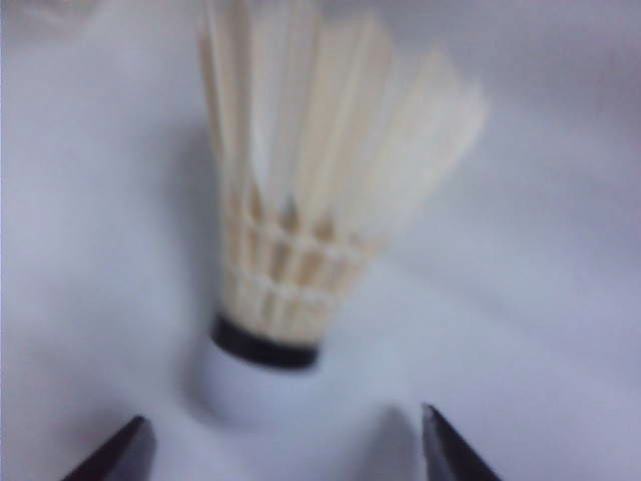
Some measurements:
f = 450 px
(1) Is the shuttlecock at pixel column 300, row 221 inside 2 centimetres of the manipulator's finger tips? (yes/no)
Solution: No.
